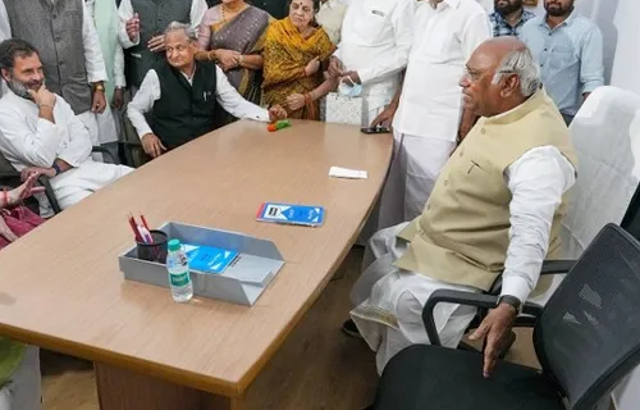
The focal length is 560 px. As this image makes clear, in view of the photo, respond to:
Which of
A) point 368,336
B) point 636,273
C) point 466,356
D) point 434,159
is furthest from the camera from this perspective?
point 434,159

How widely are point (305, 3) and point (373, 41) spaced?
1.34ft

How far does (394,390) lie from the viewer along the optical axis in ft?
4.48

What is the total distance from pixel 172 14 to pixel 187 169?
58.8 inches

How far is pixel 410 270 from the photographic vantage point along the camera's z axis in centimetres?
176

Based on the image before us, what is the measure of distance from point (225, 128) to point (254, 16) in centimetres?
87

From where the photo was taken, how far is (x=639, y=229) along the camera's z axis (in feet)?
4.98

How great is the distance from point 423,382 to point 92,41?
2526mm

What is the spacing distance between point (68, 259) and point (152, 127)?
5.54 feet

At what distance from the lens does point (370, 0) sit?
117 inches

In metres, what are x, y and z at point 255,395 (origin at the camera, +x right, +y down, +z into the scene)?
(-0.24, 0.70, 2.02)

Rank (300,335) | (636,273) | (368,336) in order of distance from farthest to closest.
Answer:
(300,335) > (368,336) > (636,273)

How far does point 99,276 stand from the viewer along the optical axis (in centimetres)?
132

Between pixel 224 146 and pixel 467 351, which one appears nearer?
pixel 467 351

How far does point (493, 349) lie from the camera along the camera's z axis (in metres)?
1.34

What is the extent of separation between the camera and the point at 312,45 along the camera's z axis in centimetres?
301

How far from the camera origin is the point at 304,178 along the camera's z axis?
2.03 meters

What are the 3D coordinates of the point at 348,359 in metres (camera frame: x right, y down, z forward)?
(0.11, 0.62, 2.25)

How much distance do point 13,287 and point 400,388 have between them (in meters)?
0.95

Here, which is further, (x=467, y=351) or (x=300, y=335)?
(x=300, y=335)

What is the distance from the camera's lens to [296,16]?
2.95 m

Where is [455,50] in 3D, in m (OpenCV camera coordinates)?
(0.63, -0.72, 2.66)

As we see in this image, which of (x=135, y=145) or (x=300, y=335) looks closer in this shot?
(x=300, y=335)
